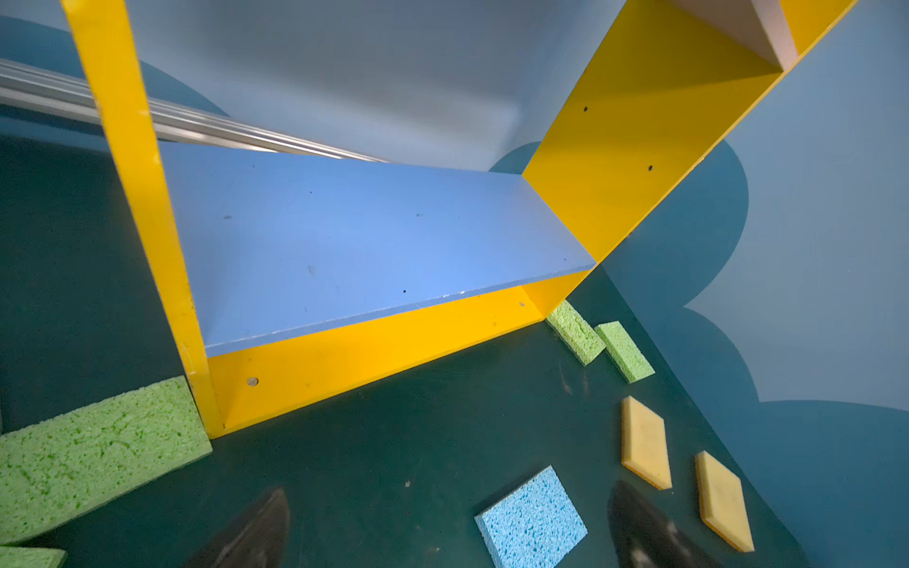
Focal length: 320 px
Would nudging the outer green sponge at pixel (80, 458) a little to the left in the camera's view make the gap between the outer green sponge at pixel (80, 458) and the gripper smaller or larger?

larger

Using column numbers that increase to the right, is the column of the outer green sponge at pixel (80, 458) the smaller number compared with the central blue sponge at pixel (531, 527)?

yes

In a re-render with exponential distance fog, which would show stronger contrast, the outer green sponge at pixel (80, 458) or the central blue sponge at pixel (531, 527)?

the outer green sponge

